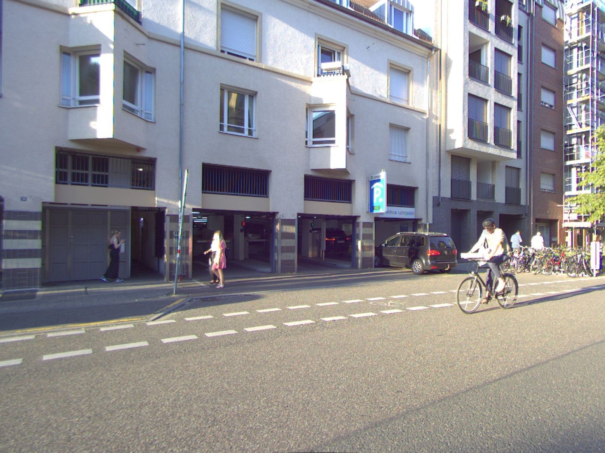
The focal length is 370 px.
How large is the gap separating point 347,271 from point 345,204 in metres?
2.97

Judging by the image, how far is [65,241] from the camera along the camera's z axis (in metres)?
12.0

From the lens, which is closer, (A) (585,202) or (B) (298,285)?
(B) (298,285)

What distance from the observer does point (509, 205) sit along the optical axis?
2246 centimetres

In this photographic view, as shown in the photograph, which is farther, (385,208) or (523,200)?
(523,200)

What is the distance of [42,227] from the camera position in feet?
38.2

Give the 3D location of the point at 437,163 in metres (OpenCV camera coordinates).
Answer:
(6.94, -3.10, 18.75)

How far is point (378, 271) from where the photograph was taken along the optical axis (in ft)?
47.9

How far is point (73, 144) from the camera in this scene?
1089 cm

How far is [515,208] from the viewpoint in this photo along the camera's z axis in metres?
22.8

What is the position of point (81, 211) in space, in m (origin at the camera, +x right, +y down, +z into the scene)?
(-7.04, -0.45, 12.24)

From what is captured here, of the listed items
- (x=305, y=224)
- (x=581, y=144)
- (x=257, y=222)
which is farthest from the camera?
(x=257, y=222)

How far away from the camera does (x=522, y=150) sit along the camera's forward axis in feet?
76.3

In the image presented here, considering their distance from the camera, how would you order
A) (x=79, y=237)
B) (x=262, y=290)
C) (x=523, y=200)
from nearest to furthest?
(x=262, y=290) < (x=79, y=237) < (x=523, y=200)

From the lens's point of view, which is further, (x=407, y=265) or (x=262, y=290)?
(x=407, y=265)

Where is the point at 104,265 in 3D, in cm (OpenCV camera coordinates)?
(-603, 117, 1173)

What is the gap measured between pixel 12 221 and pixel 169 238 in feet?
12.9

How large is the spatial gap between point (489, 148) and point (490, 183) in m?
2.73

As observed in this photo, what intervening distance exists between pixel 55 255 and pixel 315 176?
9.38 meters

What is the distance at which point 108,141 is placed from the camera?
11232 millimetres

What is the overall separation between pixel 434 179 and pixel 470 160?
10.7 feet

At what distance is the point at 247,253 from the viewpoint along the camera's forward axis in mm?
19313

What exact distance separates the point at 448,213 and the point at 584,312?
13.2 metres
